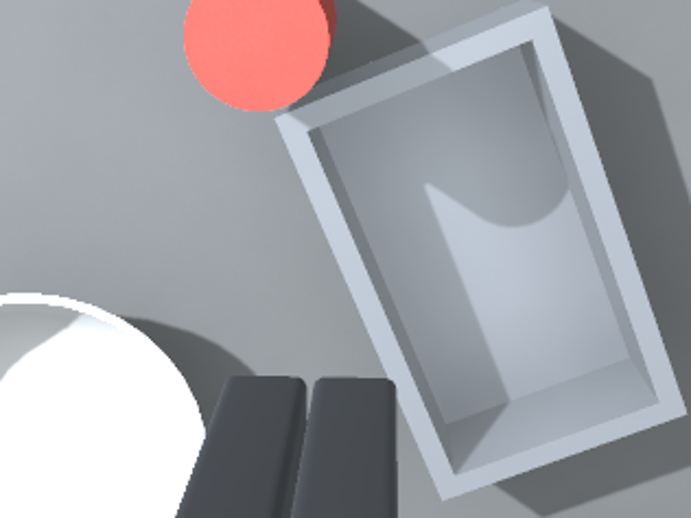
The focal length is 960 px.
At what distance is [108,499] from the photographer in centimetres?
34.8

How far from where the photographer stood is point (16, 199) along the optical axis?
12.65 inches

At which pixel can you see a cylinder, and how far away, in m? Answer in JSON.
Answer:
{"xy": [261, 33], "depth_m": 0.231}

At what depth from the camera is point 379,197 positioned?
316 millimetres

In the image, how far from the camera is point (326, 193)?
11.02 inches

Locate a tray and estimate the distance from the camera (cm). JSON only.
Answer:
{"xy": [484, 248], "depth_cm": 32.1}

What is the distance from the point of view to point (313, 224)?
0.32 m

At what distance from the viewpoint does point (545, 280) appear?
0.32 m

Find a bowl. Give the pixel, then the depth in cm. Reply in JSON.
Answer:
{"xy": [38, 440], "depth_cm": 34.4}
